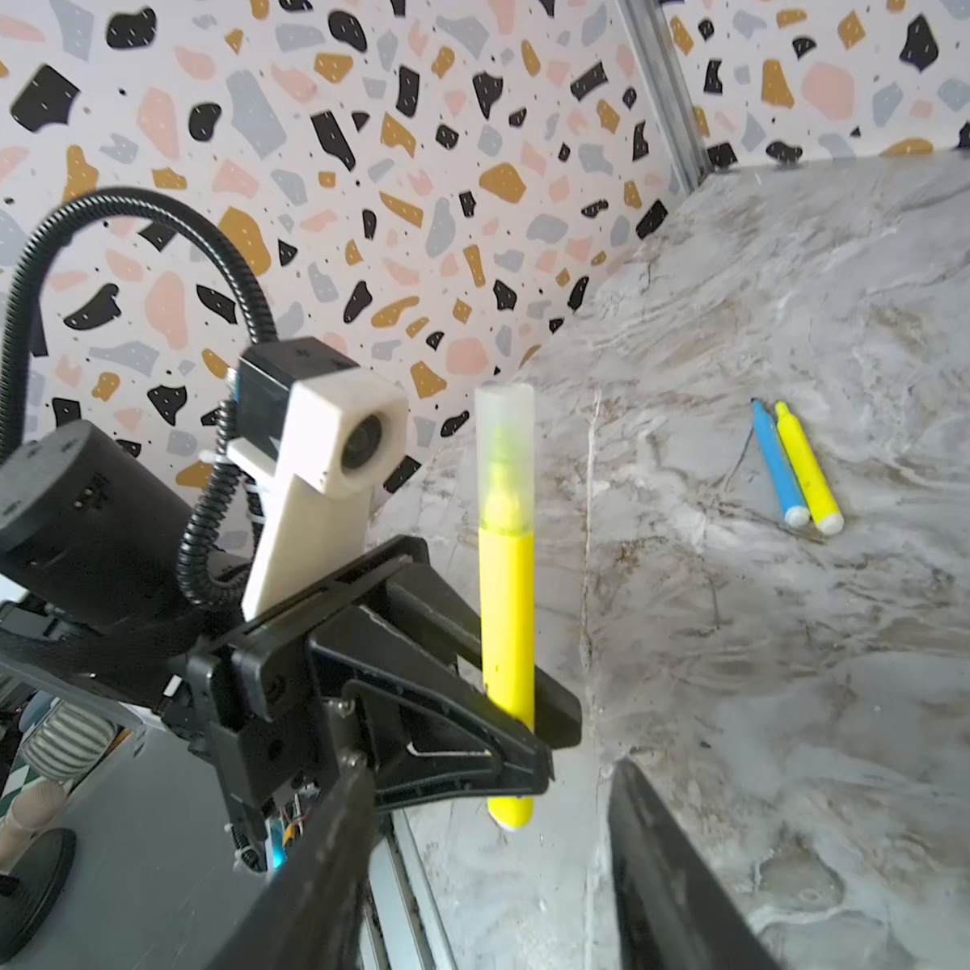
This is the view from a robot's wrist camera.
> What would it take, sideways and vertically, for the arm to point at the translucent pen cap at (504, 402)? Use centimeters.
1 centimeter right; 4 centimeters up
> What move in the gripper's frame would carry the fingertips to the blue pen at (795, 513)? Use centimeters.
21 centimeters right, 9 centimeters down, 25 centimeters forward
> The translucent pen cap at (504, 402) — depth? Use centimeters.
13 centimeters
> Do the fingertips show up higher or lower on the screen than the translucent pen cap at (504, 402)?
Lower
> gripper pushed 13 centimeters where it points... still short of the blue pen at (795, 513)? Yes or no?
Yes
